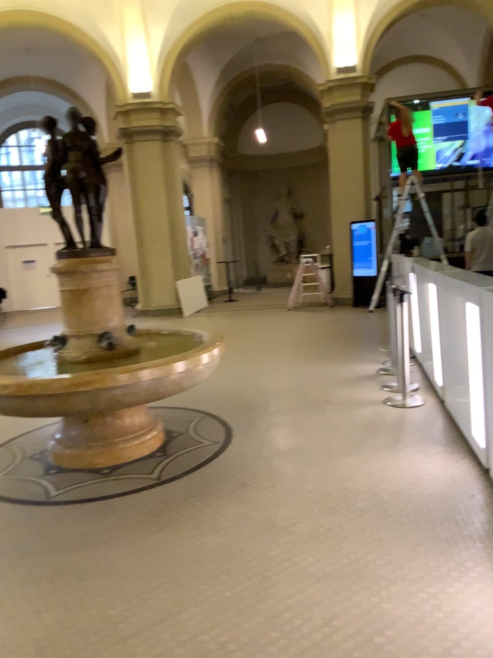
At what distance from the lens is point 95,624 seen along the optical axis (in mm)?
2246

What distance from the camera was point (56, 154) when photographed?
4.00 metres

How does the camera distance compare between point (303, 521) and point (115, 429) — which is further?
point (115, 429)

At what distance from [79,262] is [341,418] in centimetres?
242

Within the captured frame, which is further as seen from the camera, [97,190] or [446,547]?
[97,190]

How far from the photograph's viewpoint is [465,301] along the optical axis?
11.3 feet

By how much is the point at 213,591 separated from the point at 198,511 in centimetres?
76

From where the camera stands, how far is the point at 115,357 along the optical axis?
414cm

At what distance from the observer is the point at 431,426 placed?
13.6 ft

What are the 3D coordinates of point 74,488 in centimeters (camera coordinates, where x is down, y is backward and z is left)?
(106, -356, 113)

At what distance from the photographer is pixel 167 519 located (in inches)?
121

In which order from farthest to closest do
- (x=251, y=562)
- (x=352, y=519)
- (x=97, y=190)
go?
(x=97, y=190)
(x=352, y=519)
(x=251, y=562)

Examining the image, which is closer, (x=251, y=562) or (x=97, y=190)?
(x=251, y=562)

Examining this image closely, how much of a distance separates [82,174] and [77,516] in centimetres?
240

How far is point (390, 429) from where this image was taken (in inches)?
165

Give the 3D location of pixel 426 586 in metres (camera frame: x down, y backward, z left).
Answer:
(1.11, -2.33, -0.77)

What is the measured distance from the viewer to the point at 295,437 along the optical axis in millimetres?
4180

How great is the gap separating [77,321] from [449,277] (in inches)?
108

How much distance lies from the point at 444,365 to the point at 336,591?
7.19 feet

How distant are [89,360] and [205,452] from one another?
1.10 m

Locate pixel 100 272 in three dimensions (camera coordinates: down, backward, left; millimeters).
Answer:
(-401, -4000, 1085)

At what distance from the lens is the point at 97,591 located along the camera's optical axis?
2459 millimetres

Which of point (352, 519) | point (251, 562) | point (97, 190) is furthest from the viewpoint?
point (97, 190)
